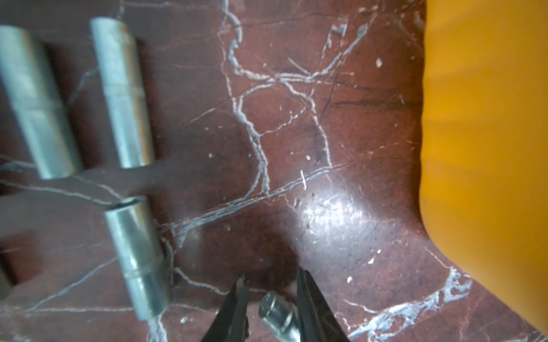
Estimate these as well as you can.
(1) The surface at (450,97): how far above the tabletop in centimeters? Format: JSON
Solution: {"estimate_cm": 2.0}
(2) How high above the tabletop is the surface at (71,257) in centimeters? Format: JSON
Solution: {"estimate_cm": 0.0}
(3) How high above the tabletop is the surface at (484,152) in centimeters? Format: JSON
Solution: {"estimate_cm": 3.5}
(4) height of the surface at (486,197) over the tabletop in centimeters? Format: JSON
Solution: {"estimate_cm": 3.7}
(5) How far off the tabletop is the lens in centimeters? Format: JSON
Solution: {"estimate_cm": 8.6}
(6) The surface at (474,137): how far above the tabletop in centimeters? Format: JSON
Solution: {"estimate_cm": 3.1}
